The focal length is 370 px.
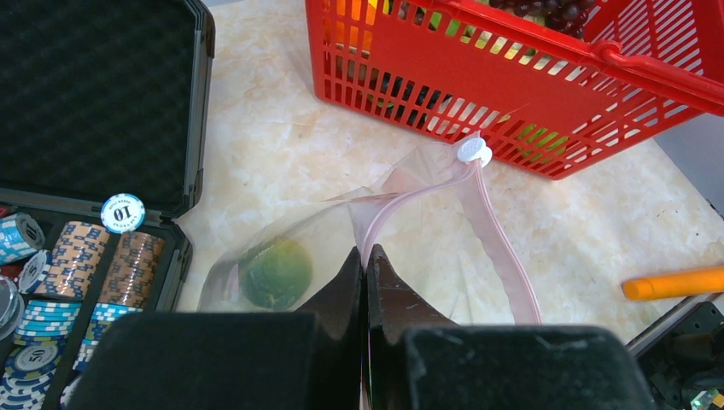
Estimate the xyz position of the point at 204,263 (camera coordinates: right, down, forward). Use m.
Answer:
(-0.185, 0.066, 0.415)

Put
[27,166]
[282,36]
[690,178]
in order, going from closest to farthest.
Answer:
[27,166] < [282,36] < [690,178]

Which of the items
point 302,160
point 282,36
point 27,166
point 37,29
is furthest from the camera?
point 282,36

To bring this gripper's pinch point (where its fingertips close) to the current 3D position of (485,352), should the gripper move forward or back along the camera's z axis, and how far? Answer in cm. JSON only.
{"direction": "back", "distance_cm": 11.8}

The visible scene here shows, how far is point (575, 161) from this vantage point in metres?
0.488

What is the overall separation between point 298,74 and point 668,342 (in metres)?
0.615

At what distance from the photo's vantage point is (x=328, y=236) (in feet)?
1.489

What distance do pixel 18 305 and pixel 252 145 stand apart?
0.279 m

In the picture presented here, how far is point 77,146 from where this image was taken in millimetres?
365

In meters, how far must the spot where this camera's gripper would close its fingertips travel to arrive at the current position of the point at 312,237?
0.309

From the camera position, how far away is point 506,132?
0.480 metres

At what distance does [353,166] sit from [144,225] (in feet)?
0.833

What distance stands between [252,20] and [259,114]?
6.94 inches

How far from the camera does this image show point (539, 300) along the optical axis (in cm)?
47.4

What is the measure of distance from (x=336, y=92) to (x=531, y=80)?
0.243m

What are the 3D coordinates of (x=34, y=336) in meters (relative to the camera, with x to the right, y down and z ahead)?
(-0.278, 0.109, 0.304)

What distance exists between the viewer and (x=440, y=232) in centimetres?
48.6

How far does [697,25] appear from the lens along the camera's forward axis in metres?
0.401

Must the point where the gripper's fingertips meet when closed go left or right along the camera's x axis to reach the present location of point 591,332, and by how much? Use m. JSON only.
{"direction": "right", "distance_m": 0.020}

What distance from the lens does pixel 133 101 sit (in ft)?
1.179

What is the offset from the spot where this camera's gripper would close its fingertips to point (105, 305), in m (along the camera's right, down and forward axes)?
(-0.231, 0.069, 0.171)

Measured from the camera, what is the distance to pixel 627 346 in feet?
1.555

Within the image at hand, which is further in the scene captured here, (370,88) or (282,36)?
(282,36)

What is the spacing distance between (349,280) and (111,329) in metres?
0.075

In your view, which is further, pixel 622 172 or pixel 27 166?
pixel 622 172

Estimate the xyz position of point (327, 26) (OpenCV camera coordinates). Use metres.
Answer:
(-0.044, -0.193, 0.399)
